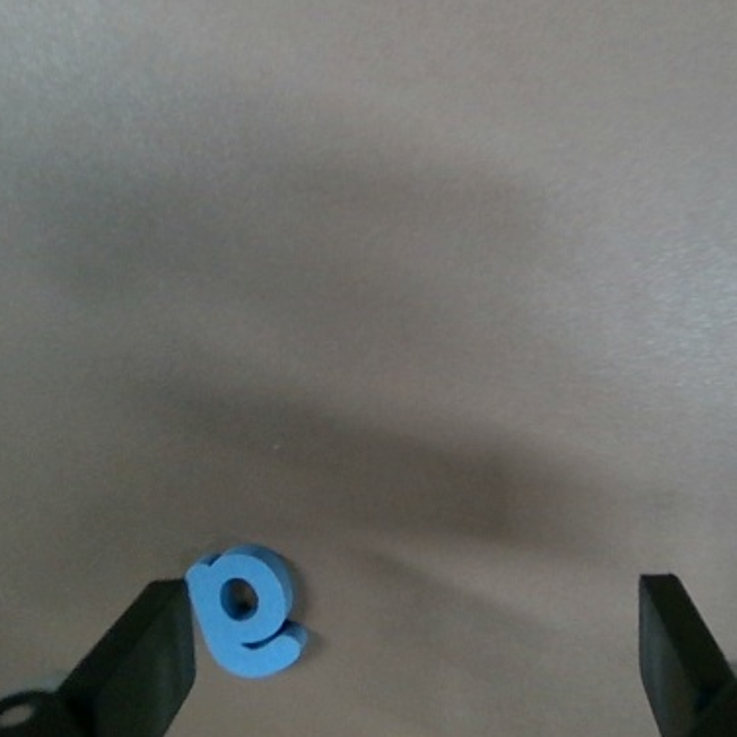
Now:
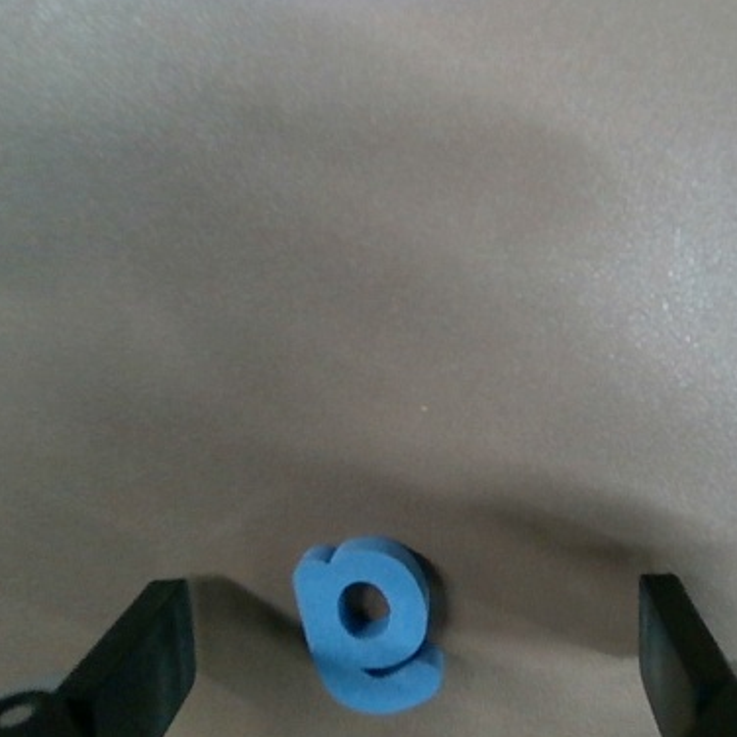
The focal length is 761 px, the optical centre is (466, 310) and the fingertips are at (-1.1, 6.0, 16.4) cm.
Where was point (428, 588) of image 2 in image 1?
[289, 581]
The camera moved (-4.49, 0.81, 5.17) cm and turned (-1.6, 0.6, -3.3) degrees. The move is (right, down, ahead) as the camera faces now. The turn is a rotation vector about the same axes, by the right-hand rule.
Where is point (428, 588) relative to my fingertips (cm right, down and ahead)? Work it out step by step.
Same point in image 1: (289, 581)
Lens distortion: small
With the camera's turn undone = (289, 581) rotated by (1.6, -0.6, 3.3) degrees = (268, 547)
Parallax in x = 268 - 428 = -160 px
Pixels from centre = 268 - 466 = -198 px
Depth = (focal length * move right - pixels from centre * move ahead) / parallax = (761 * (-4.49) - (-198) * 5.17) / (-160) = (-3416.89 - (-1023.66)) / (-160) = -2393.23 / (-160) = 15.0 cm
Right of the camera = (x - centre x) * depth / focal length = (428 - 466) * 15.0 / 761 = -0.7 cm
Down from the camera = (y - centre y) * depth / focal length = (588 - 310) * 15.0 / 761 = 5.5 cm
From the fingertips = (right, down, depth) - fingertips = (-0.7, 5.5, 15.0) - (-1.1, 6.0, 16.4) = (0.4, -0.5, -1.4) cm
Would the fingertips close on that exact spot? yes
